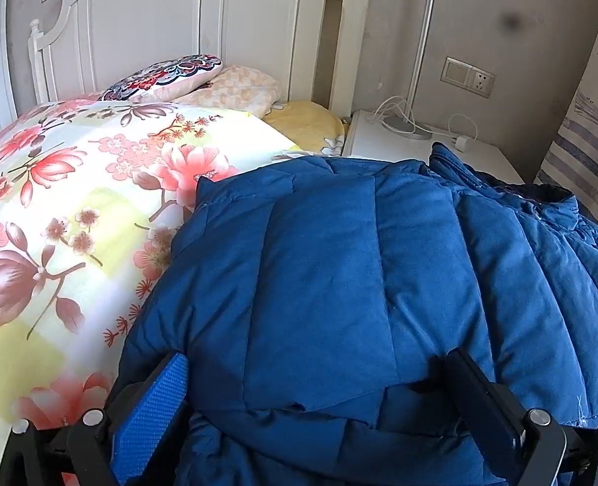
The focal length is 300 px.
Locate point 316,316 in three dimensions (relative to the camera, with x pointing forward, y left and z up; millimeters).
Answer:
(105, -6, -26)

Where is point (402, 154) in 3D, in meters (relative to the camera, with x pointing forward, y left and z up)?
(0.680, -0.244, 0.215)

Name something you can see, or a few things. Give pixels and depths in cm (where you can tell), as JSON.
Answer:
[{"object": "large blue padded jacket", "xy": [365, 264], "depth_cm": 12.2}, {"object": "white nightstand", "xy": [414, 145], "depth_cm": 72.7}, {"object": "lamp pole", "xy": [419, 54], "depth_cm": 71.5}, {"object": "flowered bed cover", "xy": [45, 239]}, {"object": "white headboard", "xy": [168, 32], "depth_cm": 80.0}]

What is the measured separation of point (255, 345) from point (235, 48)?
999mm

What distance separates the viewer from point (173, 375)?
91 millimetres

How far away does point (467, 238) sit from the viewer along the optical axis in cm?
14.1

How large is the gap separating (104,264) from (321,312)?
0.474 ft

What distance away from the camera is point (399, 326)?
0.337 feet

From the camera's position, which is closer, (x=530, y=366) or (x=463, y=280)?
(x=530, y=366)

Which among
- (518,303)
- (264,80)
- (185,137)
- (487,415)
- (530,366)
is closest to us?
(487,415)

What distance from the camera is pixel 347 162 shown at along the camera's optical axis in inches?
9.63

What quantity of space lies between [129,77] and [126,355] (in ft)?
2.976

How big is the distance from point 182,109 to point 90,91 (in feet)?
3.872

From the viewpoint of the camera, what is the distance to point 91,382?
12.1 centimetres

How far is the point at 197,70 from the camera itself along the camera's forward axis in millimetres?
666

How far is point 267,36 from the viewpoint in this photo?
0.783 metres

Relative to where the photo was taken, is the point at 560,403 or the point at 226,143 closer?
the point at 560,403

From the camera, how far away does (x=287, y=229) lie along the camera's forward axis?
13.9cm
